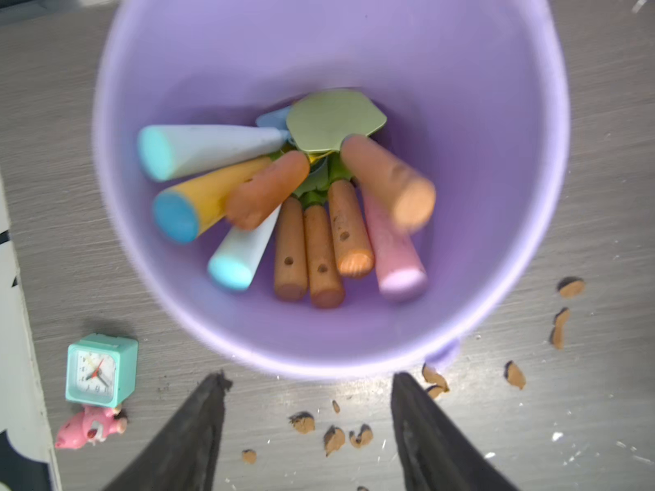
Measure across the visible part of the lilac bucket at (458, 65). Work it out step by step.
True size ~ 20.2 cm
Edge pixels: (101, 189), (559, 189)
Size in the image = 559 - 101 = 458 px
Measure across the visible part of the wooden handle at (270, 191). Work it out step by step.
True size ~ 2.1 cm
Edge pixels: (254, 175), (281, 202)
Size in the image = sqrt((281 - 254)**2 + (202 - 175)**2) = 38 px
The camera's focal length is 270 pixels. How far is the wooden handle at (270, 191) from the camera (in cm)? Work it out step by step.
Distance from the camera = focal length * true size / size in the image = 270 * 2.1 / 38 = 14.9 cm
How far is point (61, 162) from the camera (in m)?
0.319
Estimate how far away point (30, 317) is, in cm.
32.7
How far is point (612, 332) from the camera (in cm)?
28.5
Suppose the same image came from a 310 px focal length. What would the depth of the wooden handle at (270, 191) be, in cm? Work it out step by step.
Distance from the camera = focal length * true size / size in the image = 310 * 2.1 / 38 = 17.1 cm
